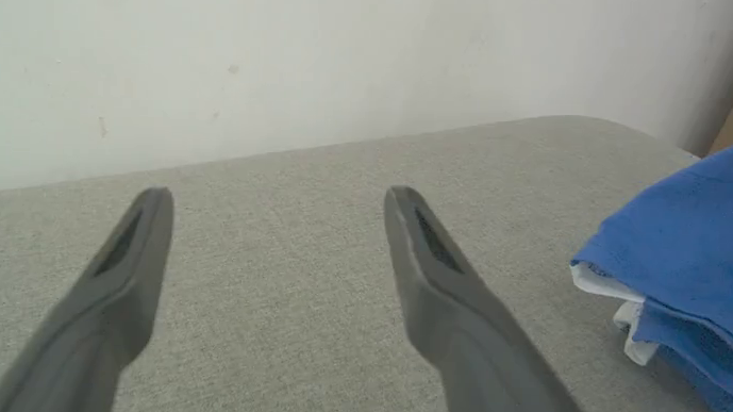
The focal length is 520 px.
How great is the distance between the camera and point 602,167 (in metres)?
0.498

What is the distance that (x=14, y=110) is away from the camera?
0.404 metres

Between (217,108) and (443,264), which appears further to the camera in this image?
(217,108)

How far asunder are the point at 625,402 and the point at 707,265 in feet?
0.254

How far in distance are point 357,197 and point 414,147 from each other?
120mm

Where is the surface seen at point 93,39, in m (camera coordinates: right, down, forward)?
(-0.230, -0.139, 0.407)

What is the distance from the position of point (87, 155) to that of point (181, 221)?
202 millimetres

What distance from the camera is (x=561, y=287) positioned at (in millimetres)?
324

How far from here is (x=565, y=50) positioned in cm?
71.6

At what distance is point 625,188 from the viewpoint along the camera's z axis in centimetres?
46.4

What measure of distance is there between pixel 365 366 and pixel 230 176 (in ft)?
0.664

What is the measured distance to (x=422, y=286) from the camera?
0.086 meters

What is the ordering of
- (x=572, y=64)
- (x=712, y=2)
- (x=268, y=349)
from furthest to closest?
(x=712, y=2)
(x=572, y=64)
(x=268, y=349)

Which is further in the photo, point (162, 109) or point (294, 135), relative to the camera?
point (294, 135)

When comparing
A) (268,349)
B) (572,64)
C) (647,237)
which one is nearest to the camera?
(268,349)

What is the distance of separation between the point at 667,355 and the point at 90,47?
45.2 cm

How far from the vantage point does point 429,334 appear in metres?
0.086

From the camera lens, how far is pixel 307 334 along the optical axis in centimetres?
25.6

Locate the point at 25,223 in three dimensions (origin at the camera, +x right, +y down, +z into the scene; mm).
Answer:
(-212, 12, 301)

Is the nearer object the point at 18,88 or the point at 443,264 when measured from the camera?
the point at 443,264

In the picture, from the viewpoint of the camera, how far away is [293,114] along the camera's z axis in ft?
1.806

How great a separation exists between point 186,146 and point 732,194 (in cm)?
42.9

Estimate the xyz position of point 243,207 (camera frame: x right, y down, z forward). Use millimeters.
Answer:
(-85, 1, 352)
